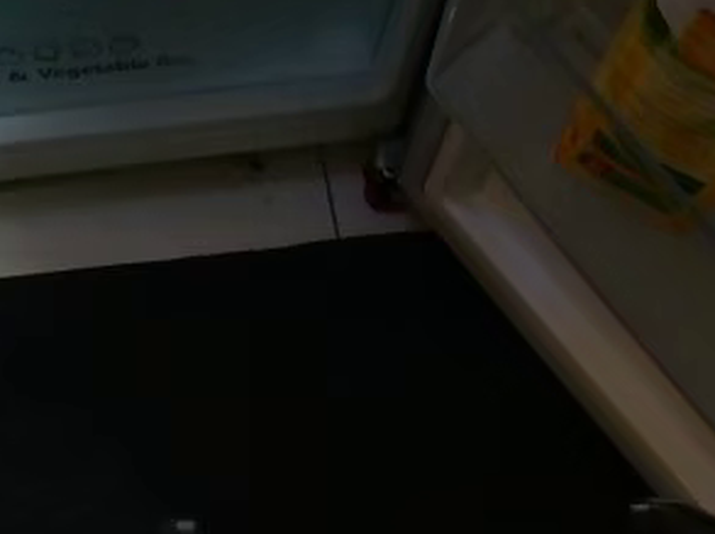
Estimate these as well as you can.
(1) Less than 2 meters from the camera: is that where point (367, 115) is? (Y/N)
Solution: Y
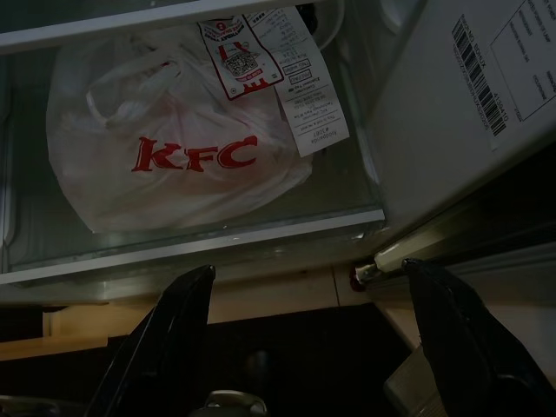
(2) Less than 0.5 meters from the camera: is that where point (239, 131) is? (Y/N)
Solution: Y
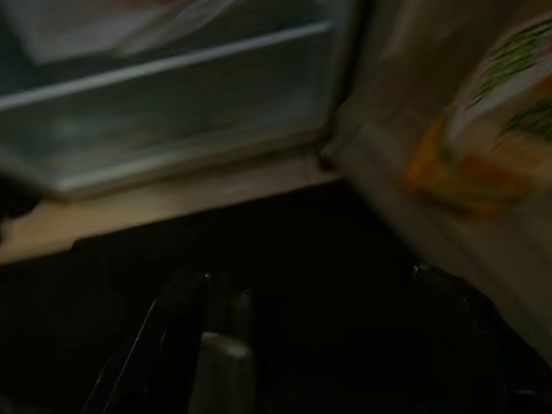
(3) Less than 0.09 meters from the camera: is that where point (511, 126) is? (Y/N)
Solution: N
